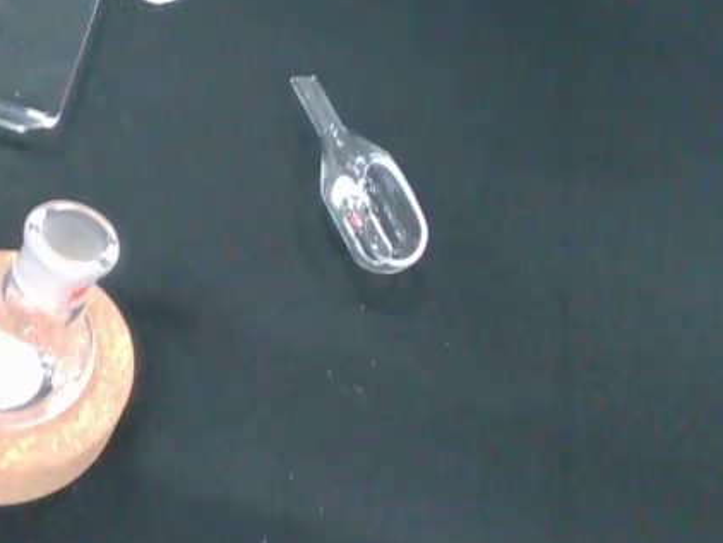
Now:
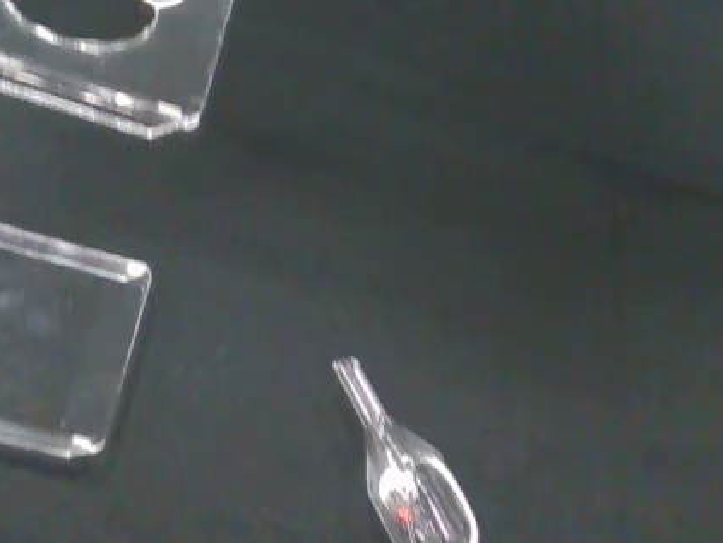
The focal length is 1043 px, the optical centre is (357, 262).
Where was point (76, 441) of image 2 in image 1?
[30, 113]
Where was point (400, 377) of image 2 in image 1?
[355, 102]
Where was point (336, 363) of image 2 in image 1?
[294, 80]
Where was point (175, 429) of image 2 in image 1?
[130, 119]
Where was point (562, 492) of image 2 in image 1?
[508, 219]
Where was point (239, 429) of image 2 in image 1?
[194, 127]
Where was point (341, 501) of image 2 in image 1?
[294, 202]
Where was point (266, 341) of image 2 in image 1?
[223, 53]
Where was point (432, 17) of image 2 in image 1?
out of view
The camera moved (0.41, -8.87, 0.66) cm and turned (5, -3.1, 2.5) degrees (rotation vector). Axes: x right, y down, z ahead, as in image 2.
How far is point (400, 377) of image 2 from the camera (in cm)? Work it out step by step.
Match in image 1: (355, 102)
Lens distortion: small
With the camera's turn undone = (355, 102) rotated by (-5, 3.1, -2.5) degrees = (406, 193)
Shift in y = 193 - 377 = -184 px
Pixels from centre = 193 - 262 = -69 px
Depth = (focal length × move down - pixels from centre × move ahead) / shift = (1043 × (-8.87) - (-69) × 0.66) / (-184) = (-9251.41 - (-45.54)) / (-184) = -9205.87 / (-184) = 50.0 cm
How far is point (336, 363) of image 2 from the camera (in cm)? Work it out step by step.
Match in image 1: (294, 80)
Lens distortion: small
With the camera's turn undone = (294, 80) rotated by (-5, 3.1, -2.5) degrees = (345, 175)
Shift in y = 175 - 363 = -188 px
Pixels from centre = 175 - 262 = -87 px
Depth = (focal length × move down - pixels from centre × move ahead) / shift = (1043 × (-8.87) - (-87) × 0.66) / (-188) = (-9251.41 - (-57.42)) / (-188) = -9193.99 / (-188) = 48.9 cm
